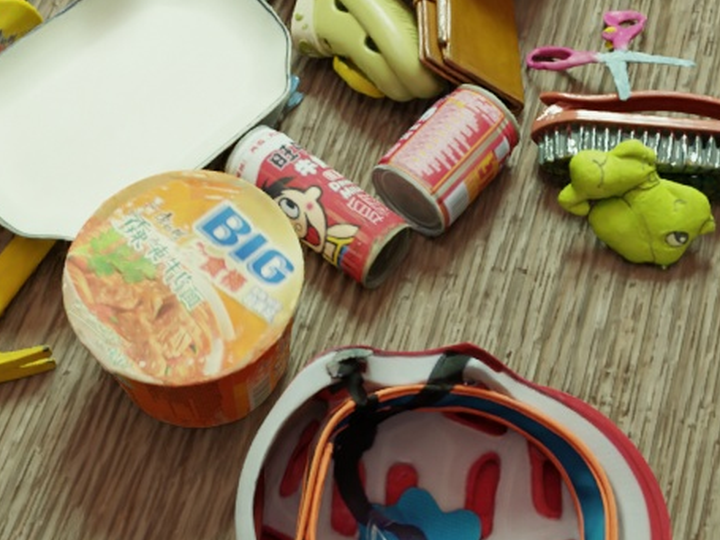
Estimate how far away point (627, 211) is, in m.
0.97
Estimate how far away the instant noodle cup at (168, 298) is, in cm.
94.4
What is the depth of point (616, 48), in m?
1.05
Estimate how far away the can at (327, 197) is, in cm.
101.5
